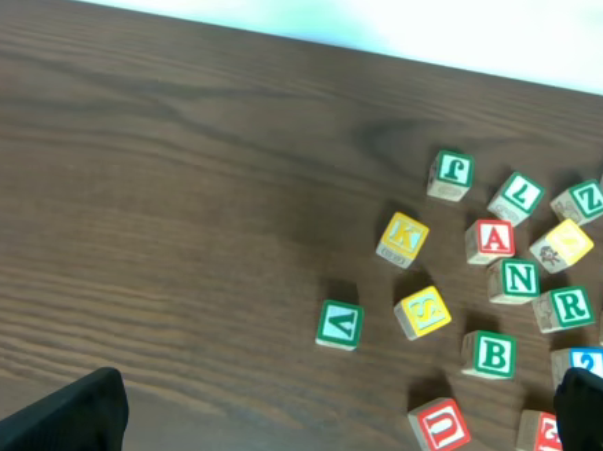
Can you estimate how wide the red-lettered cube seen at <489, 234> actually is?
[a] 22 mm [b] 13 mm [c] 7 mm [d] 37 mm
[d] 37 mm
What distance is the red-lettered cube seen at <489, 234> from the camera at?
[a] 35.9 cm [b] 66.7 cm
[a] 35.9 cm
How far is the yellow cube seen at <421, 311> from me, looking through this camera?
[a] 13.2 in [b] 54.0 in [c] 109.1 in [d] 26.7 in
[a] 13.2 in
